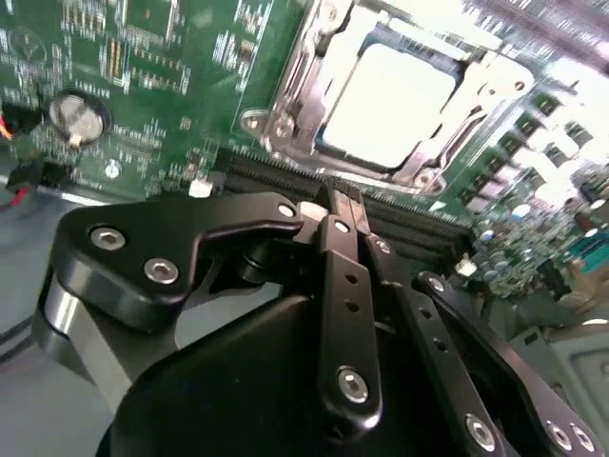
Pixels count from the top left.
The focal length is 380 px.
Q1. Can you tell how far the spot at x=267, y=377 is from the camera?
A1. 6.7 cm.

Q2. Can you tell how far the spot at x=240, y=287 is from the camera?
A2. 10.8 cm.

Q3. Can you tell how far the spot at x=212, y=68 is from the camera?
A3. 14.3 cm.

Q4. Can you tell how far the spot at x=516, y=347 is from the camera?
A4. 21.8 cm.

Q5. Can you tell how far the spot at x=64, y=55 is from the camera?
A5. 13.9 cm.

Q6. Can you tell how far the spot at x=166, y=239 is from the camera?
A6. 8.1 cm.

